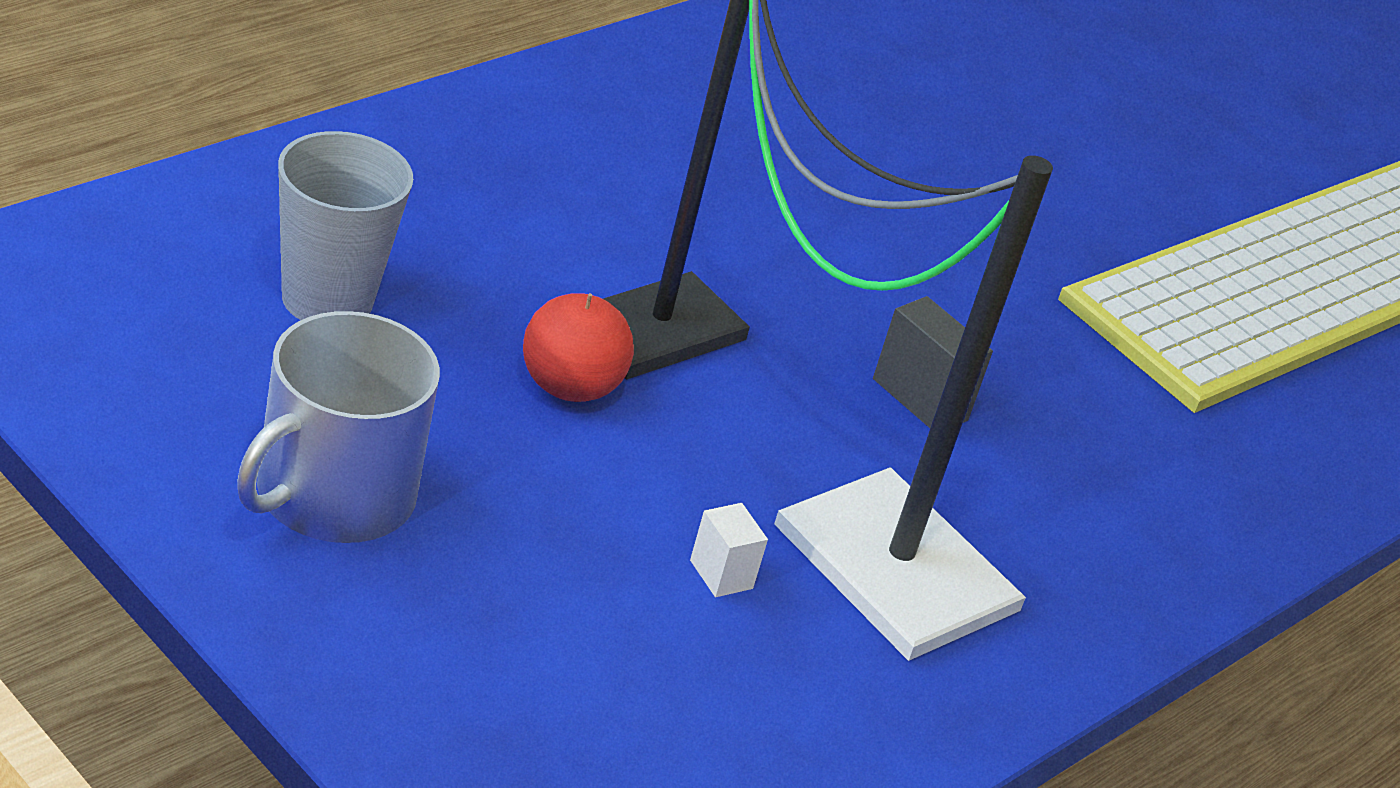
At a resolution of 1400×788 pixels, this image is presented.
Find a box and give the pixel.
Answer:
[921,357]

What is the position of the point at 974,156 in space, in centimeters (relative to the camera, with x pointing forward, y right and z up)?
(188.3, 20.0, 17.3)

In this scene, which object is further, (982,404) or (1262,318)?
(1262,318)

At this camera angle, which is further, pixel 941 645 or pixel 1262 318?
pixel 1262 318

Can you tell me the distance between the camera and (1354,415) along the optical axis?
1.734 m

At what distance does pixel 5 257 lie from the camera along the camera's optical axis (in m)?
1.572

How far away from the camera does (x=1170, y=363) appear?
1.712 metres

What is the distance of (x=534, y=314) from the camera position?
5.131 ft

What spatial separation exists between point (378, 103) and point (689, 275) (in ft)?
0.880

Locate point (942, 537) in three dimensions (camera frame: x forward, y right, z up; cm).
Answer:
(152.8, 14.3, -8.5)

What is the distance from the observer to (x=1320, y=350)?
1766mm

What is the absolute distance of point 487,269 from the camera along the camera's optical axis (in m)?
1.661

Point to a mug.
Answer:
(340, 452)

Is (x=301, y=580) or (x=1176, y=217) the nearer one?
(x=301, y=580)

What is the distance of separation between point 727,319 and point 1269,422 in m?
0.370

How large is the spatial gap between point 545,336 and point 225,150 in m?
0.300

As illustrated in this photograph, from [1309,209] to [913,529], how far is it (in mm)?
557

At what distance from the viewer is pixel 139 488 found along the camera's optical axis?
4.733 feet

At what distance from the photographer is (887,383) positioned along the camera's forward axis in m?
1.645
